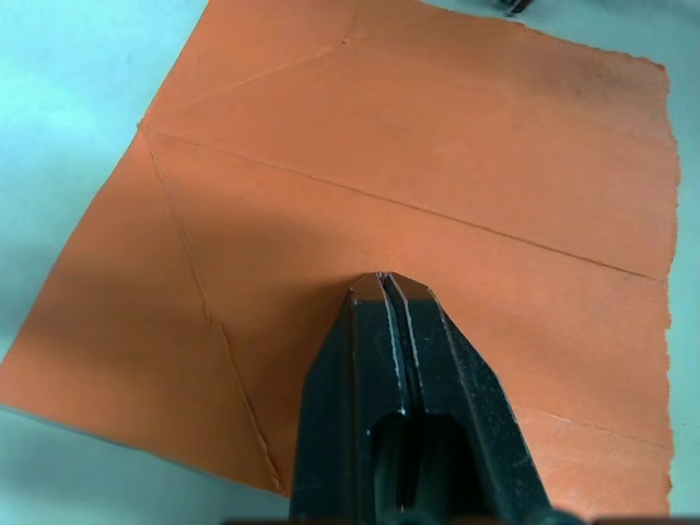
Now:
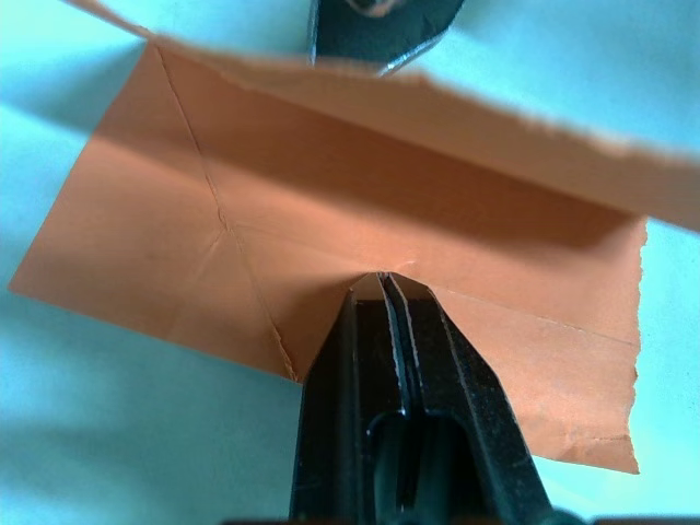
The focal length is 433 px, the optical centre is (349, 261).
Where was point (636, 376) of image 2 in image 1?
[673, 481]
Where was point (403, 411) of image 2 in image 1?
on the gripper
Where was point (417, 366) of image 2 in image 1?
on the gripper
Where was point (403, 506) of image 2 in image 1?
on the gripper
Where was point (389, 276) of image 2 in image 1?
on the gripper
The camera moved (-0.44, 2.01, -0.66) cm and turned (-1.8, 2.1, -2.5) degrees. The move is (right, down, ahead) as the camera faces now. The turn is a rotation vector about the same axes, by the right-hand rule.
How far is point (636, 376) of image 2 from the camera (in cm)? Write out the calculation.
In image 1: (673, 481)
Lens distortion: small
With the camera's turn undone = (673, 481) rotated by (1.8, -2.1, 2.5) degrees = (635, 472)
Shift in y = 472 − 376 = 96 px
Pixels from centre = 472 − 261 = 211 px
Depth = (focal length × move down − pixels from centre × move ahead) ÷ shift = (433 × 2.01 − 211 × (-0.66)) ÷ 96 = (870.33 − (-139.26)) ÷ 96 = 1009.59 ÷ 96 = 10.5 cm
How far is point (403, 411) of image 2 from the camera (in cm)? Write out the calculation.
In image 1: it moves with the camera, so can't triangulate
Estimated depth ≈ 5.9 cm
